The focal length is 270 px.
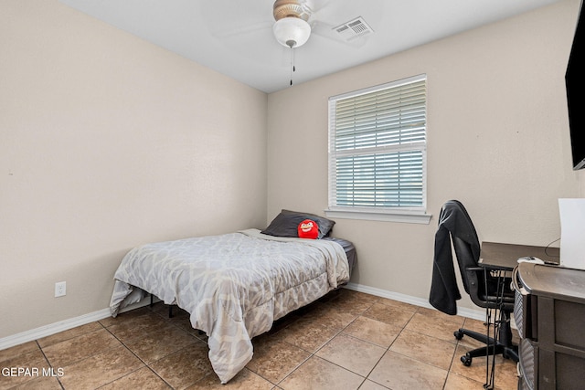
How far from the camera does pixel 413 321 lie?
238 centimetres

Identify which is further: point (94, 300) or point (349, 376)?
point (94, 300)

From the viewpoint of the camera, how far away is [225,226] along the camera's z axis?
347cm

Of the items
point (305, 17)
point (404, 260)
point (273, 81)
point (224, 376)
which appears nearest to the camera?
point (224, 376)

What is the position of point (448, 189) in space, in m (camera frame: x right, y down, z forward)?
(1.47, -0.05, 2.58)

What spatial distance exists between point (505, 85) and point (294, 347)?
2705mm

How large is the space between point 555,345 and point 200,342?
2.03 metres

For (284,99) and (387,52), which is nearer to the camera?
(387,52)

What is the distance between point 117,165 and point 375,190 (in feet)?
8.54

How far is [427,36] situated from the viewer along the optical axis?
2.55 meters

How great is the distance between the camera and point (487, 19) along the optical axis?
7.57ft

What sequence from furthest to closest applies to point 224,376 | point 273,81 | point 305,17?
point 273,81, point 305,17, point 224,376

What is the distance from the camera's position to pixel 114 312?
2.43 meters

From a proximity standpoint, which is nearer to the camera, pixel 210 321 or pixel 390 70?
pixel 210 321

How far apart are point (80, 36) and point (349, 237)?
3.18 m

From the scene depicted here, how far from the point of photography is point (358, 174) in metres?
3.21

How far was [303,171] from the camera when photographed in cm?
362

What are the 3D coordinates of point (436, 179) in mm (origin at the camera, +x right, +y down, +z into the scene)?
(1390, -150, 2648)

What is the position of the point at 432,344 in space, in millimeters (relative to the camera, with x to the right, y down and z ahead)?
(1031, 1102, 2016)

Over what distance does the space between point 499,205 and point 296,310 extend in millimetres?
2026

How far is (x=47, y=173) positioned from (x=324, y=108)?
280 cm

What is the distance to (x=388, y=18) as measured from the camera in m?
2.30

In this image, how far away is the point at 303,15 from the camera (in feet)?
7.13
